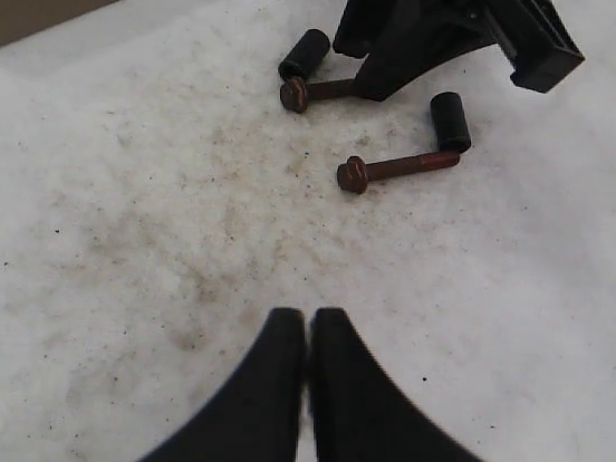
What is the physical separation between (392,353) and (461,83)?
0.183m

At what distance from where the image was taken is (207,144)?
0.284 m

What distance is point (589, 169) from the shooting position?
336mm

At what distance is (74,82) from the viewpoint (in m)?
0.282

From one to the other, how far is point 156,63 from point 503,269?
21.7cm

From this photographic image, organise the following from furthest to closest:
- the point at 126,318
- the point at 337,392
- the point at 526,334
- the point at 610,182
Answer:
1. the point at 610,182
2. the point at 526,334
3. the point at 126,318
4. the point at 337,392

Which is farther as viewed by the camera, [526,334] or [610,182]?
[610,182]

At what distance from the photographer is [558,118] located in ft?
1.147

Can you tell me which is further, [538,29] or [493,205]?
[493,205]

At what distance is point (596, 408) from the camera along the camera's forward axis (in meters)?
0.267

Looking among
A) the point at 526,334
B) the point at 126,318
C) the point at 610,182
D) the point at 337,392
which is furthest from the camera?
the point at 610,182

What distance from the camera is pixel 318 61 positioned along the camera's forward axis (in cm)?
31.5

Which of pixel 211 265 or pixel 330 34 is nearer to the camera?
pixel 211 265

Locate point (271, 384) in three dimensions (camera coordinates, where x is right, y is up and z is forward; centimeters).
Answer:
(-0.6, -2.3, 8.6)

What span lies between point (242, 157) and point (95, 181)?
0.073 meters

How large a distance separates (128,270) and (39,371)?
52mm

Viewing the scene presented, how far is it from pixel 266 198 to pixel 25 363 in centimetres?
12.7

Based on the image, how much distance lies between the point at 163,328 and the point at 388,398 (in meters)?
0.172

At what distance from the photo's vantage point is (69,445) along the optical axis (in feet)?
0.694

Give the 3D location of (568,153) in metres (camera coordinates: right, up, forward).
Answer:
(0.158, 0.047, 0.338)

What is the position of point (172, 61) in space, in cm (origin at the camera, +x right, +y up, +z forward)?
(-7.6, 9.5, 30.2)

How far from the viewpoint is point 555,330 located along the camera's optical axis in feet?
0.922

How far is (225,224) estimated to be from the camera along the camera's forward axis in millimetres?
266
